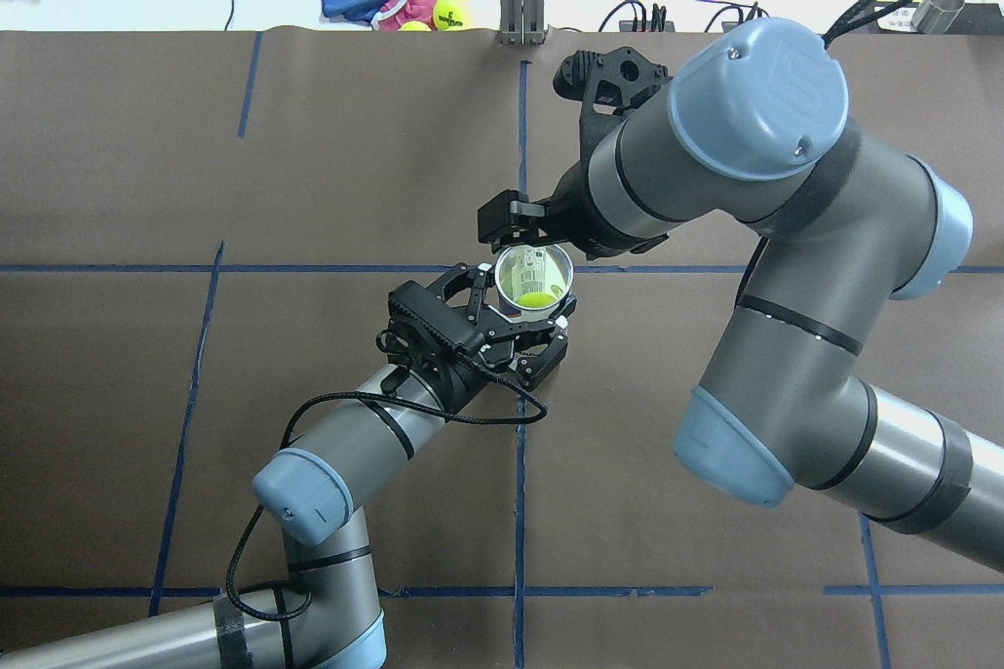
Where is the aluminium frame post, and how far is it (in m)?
(521, 23), 0.992 m
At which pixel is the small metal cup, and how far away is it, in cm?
(931, 16), 107.8 cm
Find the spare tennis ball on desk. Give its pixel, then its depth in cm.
(446, 15), 112.2 cm
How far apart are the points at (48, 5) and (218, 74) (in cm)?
47.6
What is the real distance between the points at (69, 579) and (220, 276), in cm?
38.9
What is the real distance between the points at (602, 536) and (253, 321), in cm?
50.8
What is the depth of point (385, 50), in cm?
102.6
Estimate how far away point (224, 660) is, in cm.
55.3
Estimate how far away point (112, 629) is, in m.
0.550
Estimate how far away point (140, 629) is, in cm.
54.9
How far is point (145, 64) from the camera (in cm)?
101.8
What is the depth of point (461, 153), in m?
0.957
